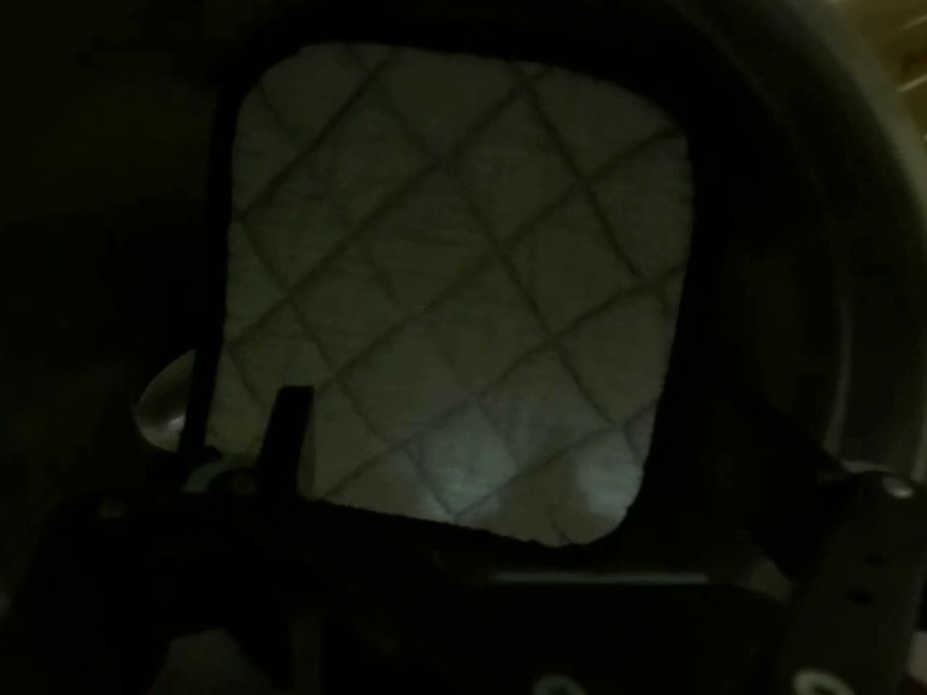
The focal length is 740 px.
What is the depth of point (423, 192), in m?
0.217
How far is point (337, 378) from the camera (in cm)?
23.9
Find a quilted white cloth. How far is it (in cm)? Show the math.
Location: (459, 283)
Edges: (404, 515), (486, 57)
Apparent span = √((486 - 404)² + (515 - 57)²) = 465 px
Actual span ≈ 14.5 cm
Distance from the camera = focal length × actual span / apparent span = 740 × 14.5 / 465 = 23.1 cm
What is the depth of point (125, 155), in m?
0.211
